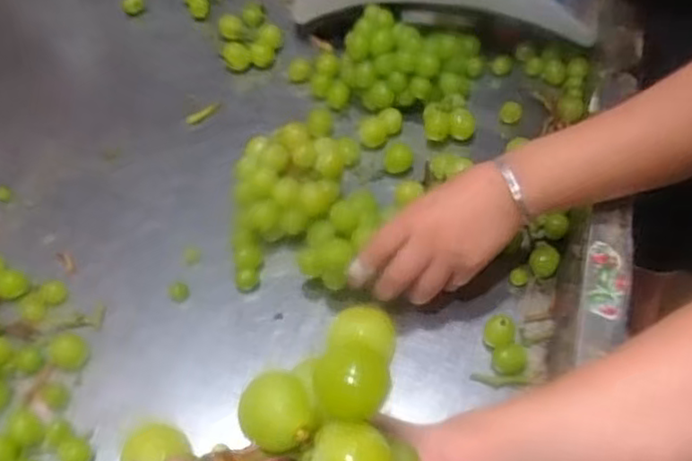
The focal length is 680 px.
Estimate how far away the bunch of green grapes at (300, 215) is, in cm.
60.5
